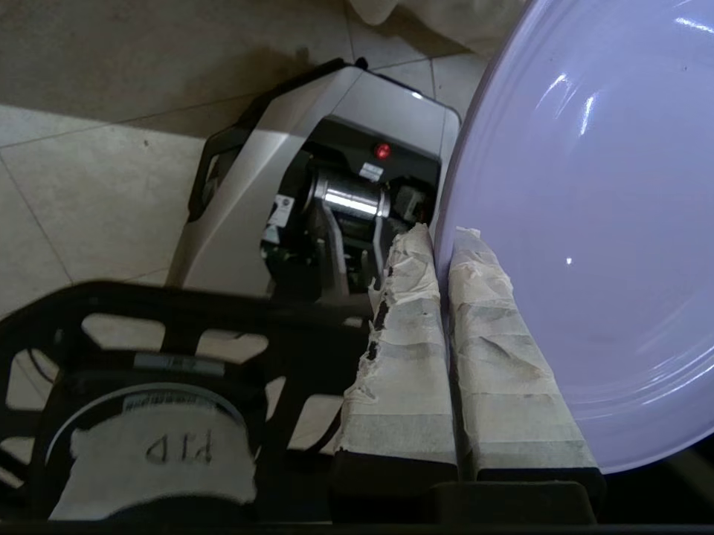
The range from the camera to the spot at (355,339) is 304 millimeters.
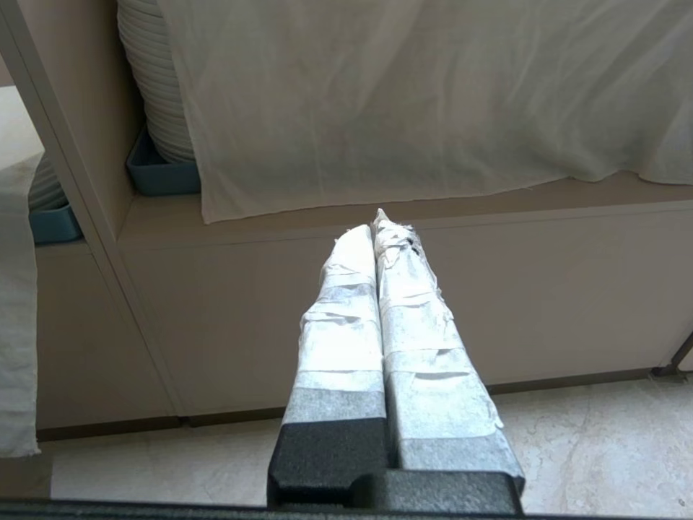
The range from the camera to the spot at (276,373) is 664 millimeters.
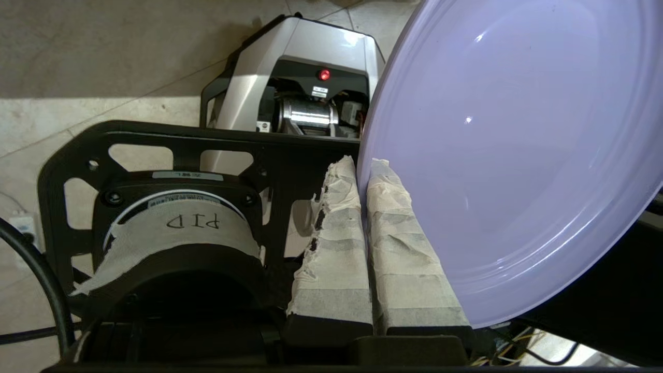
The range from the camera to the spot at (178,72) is 878 millimeters.
